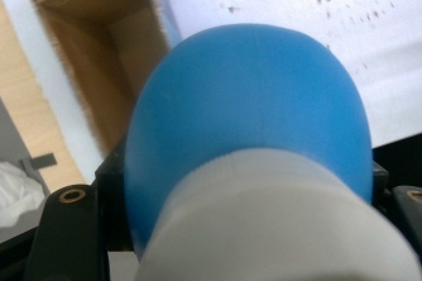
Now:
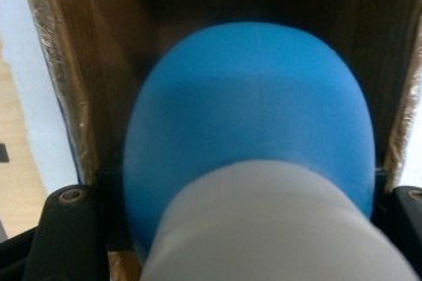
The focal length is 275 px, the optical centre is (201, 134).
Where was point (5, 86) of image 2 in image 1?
[47, 115]
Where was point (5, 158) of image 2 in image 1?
[55, 162]
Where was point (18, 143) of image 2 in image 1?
[60, 149]
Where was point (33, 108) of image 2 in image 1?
[64, 122]
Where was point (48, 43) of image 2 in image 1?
[55, 51]
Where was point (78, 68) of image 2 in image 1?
[66, 58]
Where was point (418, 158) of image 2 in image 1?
hidden
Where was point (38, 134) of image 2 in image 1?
[70, 138]
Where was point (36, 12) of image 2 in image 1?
[50, 42]
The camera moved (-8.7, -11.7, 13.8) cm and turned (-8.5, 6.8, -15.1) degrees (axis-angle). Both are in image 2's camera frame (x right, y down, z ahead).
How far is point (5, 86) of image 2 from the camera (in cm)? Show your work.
In image 1: (47, 115)
Lens distortion: small
With the camera's turn undone = (47, 115) rotated by (8.5, -6.8, 15.1) degrees = (12, 21)
Parallax in y = 21 - 86 = -65 px
Pixels from centre = 21 - 134 = -113 px
Depth = (focal length * move down - pixels from centre * move ahead) / parallax = (275 * (-11.7) - (-113) * 13.8) / (-65) = (-3217.5 - (-1559.4)) / (-65) = -1658.1 / (-65) = 25.5 cm
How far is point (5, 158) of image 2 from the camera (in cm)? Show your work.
In image 1: (55, 162)
Lens distortion: small
With the camera's turn undone = (55, 162) rotated by (8.5, -6.8, 15.1) degrees = (12, 75)
Parallax in y = 75 - 158 = -83 px
Pixels from centre = 75 - 134 = -59 px
Depth = (focal length * move down - pixels from centre * move ahead) / parallax = (275 * (-11.7) - (-59) * 13.8) / (-83) = (-3217.5 - (-814.2)) / (-83) = -2403.3 / (-83) = 29.0 cm
